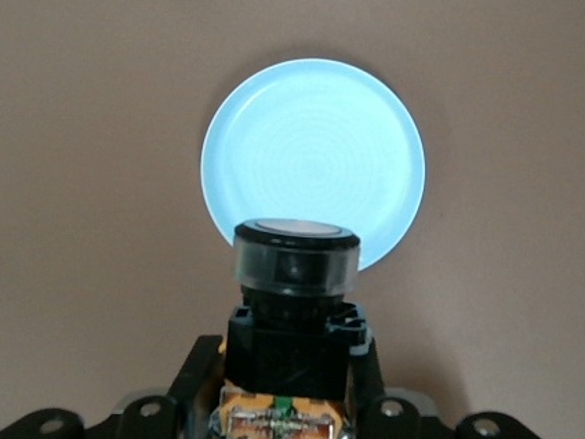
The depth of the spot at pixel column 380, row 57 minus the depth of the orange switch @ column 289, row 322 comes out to 284 mm.
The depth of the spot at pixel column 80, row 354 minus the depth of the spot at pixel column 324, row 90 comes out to 85 mm.
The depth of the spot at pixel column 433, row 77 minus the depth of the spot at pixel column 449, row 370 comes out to -65 mm.
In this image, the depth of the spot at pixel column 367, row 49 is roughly 430 mm.
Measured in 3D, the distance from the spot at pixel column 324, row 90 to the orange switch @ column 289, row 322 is 318 mm.
